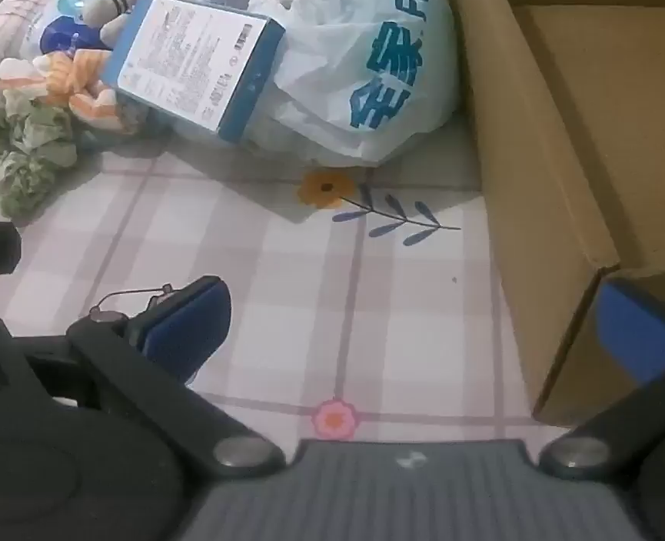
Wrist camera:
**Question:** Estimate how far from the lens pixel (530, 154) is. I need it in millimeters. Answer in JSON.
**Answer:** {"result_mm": 182}

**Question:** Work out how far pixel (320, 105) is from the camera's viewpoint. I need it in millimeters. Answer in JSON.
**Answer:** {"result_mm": 244}

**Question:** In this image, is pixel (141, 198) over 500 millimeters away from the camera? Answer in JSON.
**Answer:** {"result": false}

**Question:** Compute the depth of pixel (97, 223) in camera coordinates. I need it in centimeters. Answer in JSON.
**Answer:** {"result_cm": 32.2}

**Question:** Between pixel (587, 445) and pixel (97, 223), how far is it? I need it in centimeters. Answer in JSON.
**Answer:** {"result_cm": 31.5}

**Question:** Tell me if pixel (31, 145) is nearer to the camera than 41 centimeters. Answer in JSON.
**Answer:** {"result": true}

